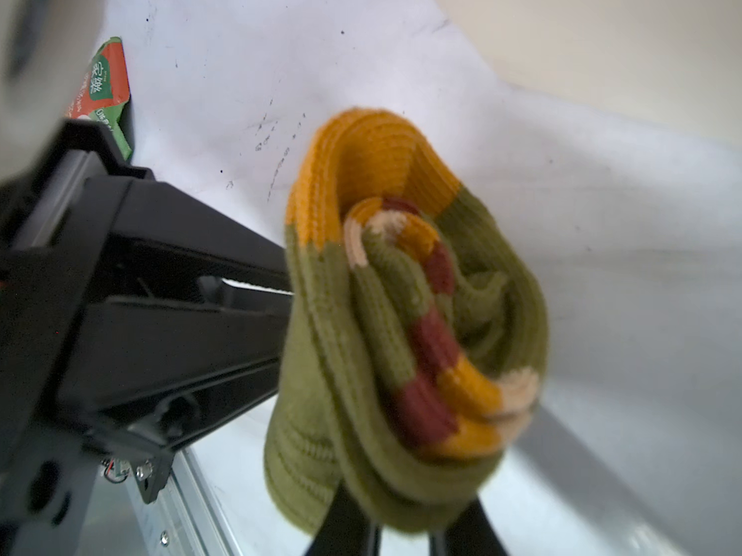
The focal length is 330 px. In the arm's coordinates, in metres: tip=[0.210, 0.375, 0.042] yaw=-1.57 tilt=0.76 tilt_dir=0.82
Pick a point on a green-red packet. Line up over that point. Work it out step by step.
Green-red packet: pixel (106, 88)
Where the gripper would land: (448, 393)
Offset right in the picture ≈ -0.336 m
Offset up in the picture ≈ 0.187 m
Picture right, in the arm's axes = (cos(yaw), sin(yaw)) = (cos(-1.57), sin(-1.57)) = (0.001, -1.000)
Picture up, in the arm's axes = (-sin(yaw), cos(yaw)) = (1.000, 0.001)
Move = offset right * picture right + offset up * picture up = -0.336 * (0.001, -1.000) + 0.187 * (1.000, 0.001) = (0.187, 0.336) m
Goal = tip + move = (0.210, 0.375) + (0.187, 0.336) = (0.397, 0.711) m
Distance to move = sqrt(0.187^2 + 0.336^2) = 0.385 m
Lined up before moving (within 0.02 m)? 0.385 >= 0.02, so no
